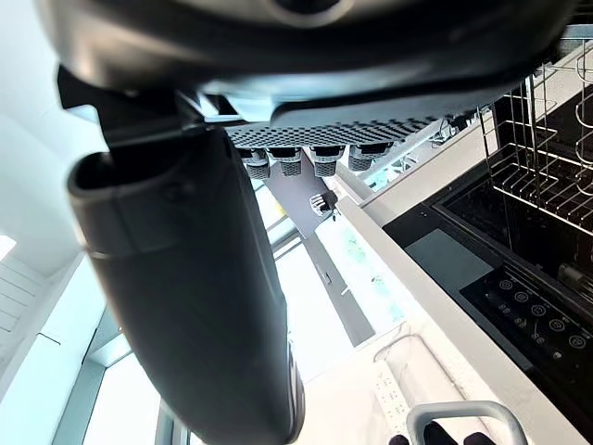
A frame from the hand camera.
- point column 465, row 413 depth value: 17.1 centimeters.
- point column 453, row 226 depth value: 48.0 centimeters.
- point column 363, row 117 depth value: 5.9 centimeters.
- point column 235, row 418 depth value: 6.5 centimeters.
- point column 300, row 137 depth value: 7.7 centimeters.
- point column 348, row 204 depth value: 61.5 centimeters.
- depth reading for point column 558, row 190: 44.1 centimeters.
